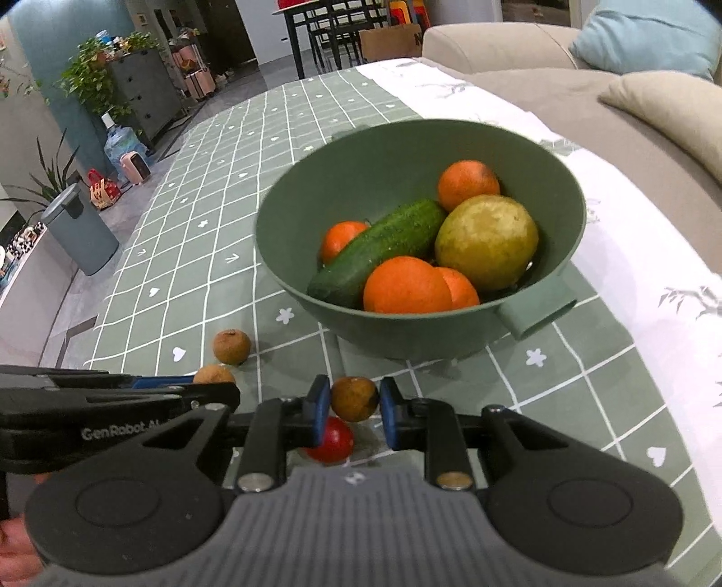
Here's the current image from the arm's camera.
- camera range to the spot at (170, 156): 199.5 cm
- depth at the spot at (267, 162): 43.3 cm
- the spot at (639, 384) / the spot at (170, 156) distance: 262.7 cm
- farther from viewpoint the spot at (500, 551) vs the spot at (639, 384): The spot at (639, 384)
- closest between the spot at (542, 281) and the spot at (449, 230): The spot at (542, 281)
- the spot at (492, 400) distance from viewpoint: 17.4 cm
